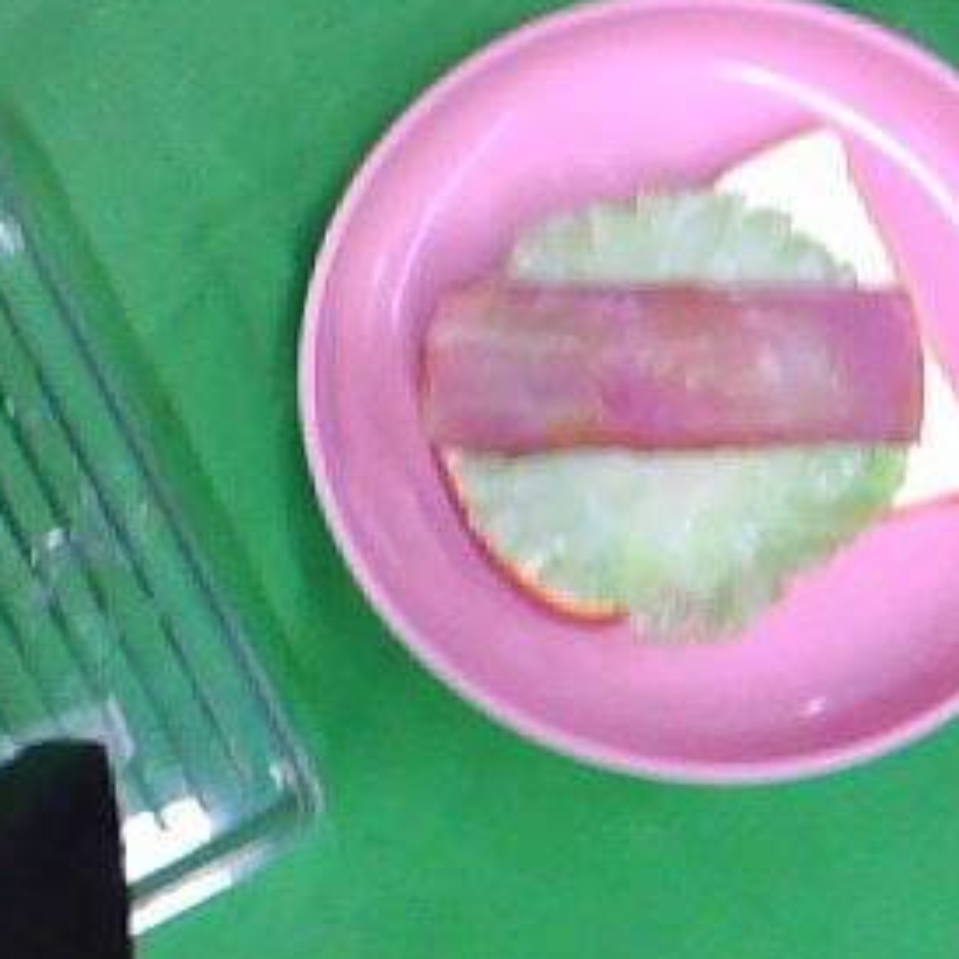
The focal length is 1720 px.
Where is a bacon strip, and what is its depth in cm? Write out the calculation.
Location: (540, 369)
Endpoints: (425, 367), (922, 367)
Span in pixels = 922 - 425 = 497 px
Actual span: about 12.5 cm
Depth = focal length * actual span / span in pixels = 1720 * 12.5 / 497 = 43.3 cm
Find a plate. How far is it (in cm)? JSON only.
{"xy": [624, 92], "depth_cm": 46.1}
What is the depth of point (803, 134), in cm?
46.0
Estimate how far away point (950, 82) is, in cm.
45.2
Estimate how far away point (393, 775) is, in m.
0.436
